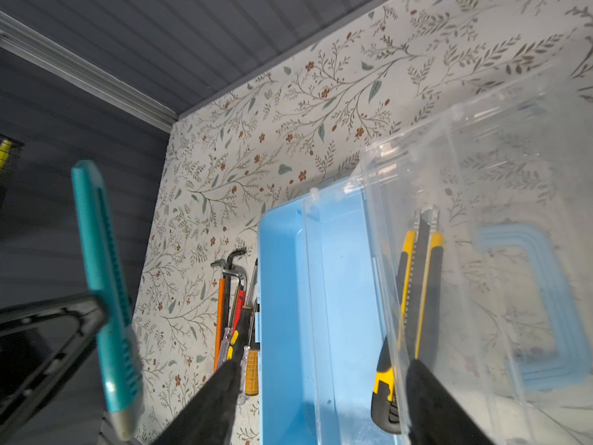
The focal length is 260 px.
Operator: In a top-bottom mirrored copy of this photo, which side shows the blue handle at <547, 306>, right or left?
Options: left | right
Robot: right
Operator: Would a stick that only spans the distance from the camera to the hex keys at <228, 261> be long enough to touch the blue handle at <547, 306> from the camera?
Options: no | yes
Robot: yes
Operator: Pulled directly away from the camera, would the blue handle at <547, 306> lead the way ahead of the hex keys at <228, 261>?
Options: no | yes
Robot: no
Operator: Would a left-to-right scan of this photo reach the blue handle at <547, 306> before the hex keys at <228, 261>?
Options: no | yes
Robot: no
